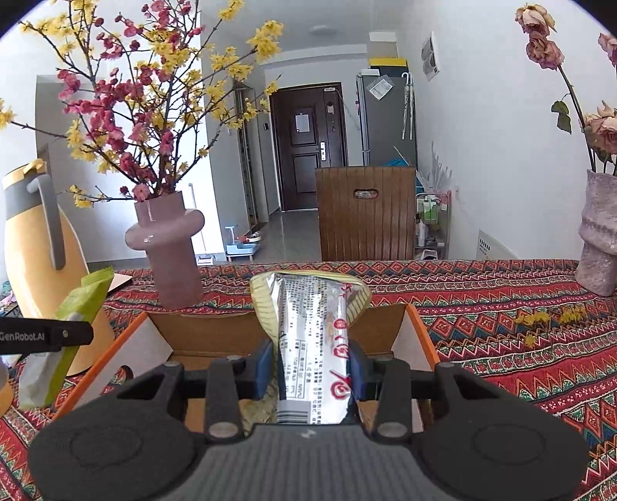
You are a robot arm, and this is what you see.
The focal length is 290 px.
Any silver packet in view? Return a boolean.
true

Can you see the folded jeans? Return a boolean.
false

